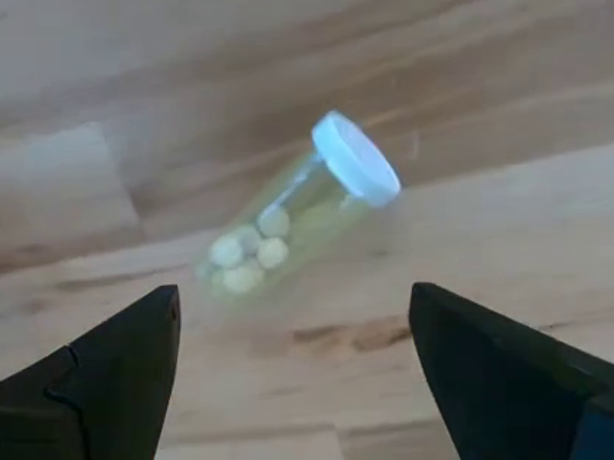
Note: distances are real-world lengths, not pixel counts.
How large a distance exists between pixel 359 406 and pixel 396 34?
0.432ft

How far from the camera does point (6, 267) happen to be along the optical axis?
0.17 meters

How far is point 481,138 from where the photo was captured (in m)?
0.14

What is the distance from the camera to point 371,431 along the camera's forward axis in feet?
0.62

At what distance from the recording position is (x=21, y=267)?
0.17 meters

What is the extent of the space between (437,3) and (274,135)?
0.180 ft

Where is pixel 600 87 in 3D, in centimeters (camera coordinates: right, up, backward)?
(7.5, 3.7, -12.9)

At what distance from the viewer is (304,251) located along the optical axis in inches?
6.14

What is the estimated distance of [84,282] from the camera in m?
0.17

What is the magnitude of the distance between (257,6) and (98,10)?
0.05 meters

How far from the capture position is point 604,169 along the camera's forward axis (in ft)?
0.45

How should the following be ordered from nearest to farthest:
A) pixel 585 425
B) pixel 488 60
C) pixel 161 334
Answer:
pixel 585 425
pixel 161 334
pixel 488 60

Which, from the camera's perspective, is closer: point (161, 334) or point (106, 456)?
point (106, 456)

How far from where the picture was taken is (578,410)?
0.205ft

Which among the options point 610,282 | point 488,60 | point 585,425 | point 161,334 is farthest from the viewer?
point 610,282

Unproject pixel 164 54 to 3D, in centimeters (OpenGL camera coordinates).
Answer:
(-4.1, 5.1, -13.3)

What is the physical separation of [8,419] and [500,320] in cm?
7.8

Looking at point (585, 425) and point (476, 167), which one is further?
point (476, 167)

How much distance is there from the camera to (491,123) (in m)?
0.14

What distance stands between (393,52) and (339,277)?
7.2cm

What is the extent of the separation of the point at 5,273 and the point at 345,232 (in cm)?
13.1

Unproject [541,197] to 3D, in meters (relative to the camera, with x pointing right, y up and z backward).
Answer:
(0.067, 0.010, -0.143)

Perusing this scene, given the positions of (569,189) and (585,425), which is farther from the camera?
(569,189)
